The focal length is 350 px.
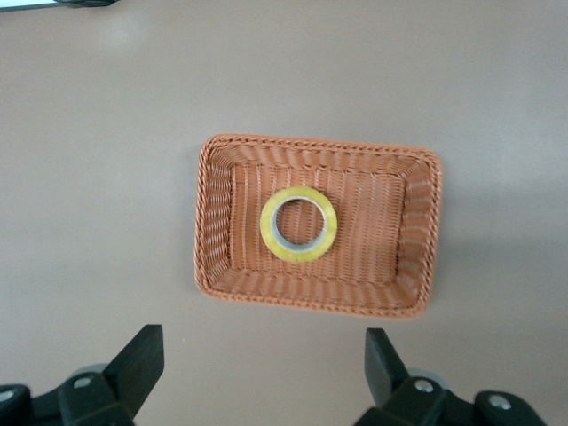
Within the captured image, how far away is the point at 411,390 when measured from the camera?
0.103 metres

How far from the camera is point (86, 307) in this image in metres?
0.610

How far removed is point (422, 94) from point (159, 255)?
49.9 centimetres

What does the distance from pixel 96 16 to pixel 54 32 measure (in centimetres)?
7.8

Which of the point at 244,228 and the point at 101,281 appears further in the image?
the point at 101,281

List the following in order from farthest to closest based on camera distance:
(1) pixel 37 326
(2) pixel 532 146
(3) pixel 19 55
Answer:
1. (1) pixel 37 326
2. (3) pixel 19 55
3. (2) pixel 532 146

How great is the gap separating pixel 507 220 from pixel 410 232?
155 millimetres

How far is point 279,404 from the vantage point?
58.9 cm

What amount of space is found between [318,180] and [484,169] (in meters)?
0.255

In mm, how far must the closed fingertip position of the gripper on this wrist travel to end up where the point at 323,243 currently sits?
350

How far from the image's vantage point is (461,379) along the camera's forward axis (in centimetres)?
55.4

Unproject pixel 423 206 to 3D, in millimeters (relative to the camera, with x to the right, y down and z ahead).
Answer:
(196, -15, 491)

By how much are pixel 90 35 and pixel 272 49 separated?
0.308 metres

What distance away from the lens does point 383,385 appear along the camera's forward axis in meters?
0.122

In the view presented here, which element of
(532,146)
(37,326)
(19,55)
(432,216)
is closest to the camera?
(432,216)

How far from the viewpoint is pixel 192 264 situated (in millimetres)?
584

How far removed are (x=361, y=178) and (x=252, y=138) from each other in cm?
18.0

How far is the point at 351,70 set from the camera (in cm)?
53.2

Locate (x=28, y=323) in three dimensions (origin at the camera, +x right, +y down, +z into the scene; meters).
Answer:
(-0.472, 0.195, 0.623)

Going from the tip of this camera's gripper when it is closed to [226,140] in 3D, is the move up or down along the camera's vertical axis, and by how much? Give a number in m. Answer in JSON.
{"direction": "up", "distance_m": 0.173}

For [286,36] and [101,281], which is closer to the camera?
[286,36]

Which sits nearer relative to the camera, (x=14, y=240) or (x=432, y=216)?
(x=432, y=216)

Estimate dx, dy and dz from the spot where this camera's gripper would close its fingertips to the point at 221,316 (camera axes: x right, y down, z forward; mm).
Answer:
(-101, 108, 422)

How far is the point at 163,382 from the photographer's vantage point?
1.992 ft

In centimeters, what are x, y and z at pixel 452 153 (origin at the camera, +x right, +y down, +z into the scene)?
(25.5, -9.7, 52.7)

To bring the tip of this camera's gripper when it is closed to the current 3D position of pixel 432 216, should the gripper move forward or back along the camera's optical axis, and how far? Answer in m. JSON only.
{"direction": "forward", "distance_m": 0.313}

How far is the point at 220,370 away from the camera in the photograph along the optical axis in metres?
0.595
